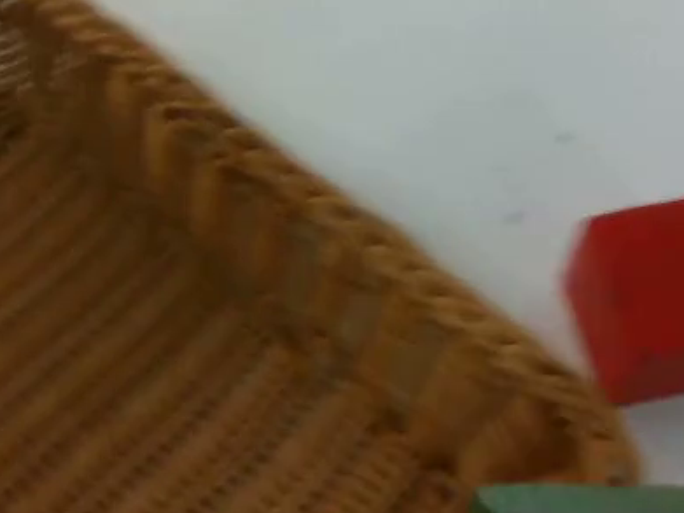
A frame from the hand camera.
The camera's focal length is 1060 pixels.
I need the actual distance from the point at 380,260 to the point at 273,286, not the on-screen one. In centimeters, please. Leave out the unit.

5.6

Which has the larger distance to the camera, the point at 578,307 or the point at 432,331?

point at 578,307

Is the gap between the camera and the point at 81,491 smaller than 70 cm? Return a boolean.

true

